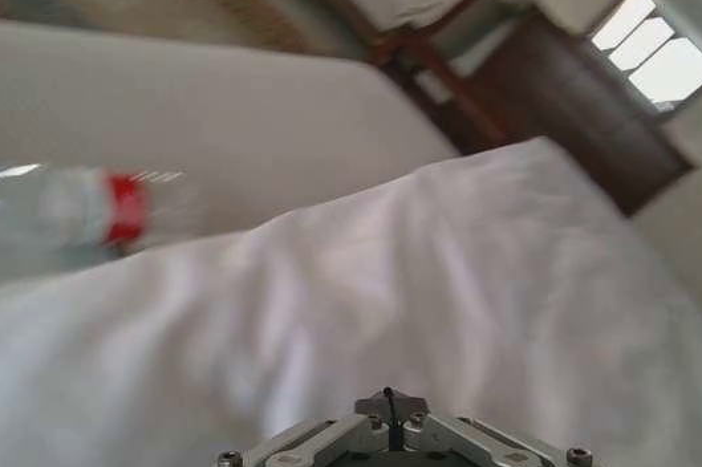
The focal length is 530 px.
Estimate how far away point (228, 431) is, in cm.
21.6
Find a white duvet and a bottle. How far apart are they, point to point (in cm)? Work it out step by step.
White duvet: pixel (479, 285), depth ~ 48.6 cm
Bottle: pixel (33, 206), depth ~ 39.0 cm
Offset across the image ~ 36.1 cm
Depth offset = 48.6 - 39.0 = 9.6 cm
Distance = sqrt(offset across the image**2 + depth offset**2) = sqrt(36.1**2 + 9.6**2) = 37.4 cm
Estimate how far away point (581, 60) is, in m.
2.620
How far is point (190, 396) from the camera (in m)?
0.211
